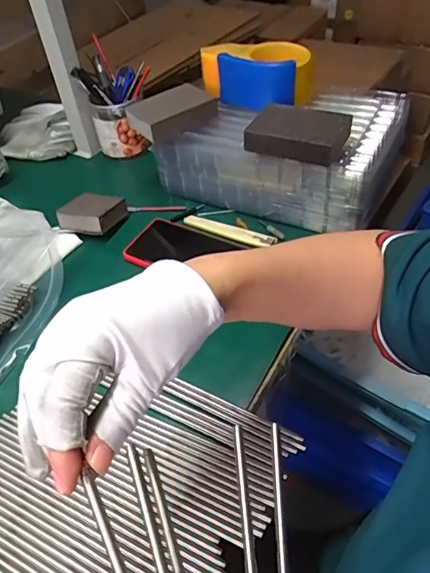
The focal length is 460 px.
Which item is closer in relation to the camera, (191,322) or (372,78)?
(191,322)

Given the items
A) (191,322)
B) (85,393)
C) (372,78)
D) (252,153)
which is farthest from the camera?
(372,78)

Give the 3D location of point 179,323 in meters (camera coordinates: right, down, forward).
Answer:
(-0.019, 0.019, 0.239)

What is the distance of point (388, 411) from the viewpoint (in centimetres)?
77.9

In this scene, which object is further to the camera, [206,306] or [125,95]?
[125,95]

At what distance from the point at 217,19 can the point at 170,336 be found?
1.25 meters

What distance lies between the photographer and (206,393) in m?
0.42

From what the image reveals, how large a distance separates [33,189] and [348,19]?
1.49 metres

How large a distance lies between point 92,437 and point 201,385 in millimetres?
226

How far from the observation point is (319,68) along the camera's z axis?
4.033 feet

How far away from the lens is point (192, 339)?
0.802ft

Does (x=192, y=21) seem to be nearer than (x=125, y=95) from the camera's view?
No

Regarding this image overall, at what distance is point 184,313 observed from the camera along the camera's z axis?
242 mm

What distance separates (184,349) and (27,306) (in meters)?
0.35

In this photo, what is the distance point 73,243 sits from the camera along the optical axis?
59.1 cm

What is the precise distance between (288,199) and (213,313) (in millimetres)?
337

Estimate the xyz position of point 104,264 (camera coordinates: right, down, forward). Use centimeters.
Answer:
(-14.5, -2.9, 60.3)

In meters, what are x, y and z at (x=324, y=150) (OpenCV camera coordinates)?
(0.112, -0.140, 0.487)

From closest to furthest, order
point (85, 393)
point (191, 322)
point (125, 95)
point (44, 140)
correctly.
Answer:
point (85, 393) < point (191, 322) < point (125, 95) < point (44, 140)

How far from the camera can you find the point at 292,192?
55.0cm

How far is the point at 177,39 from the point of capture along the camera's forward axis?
1.18 m

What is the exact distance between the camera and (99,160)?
74.2 centimetres

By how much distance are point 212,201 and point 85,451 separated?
455mm
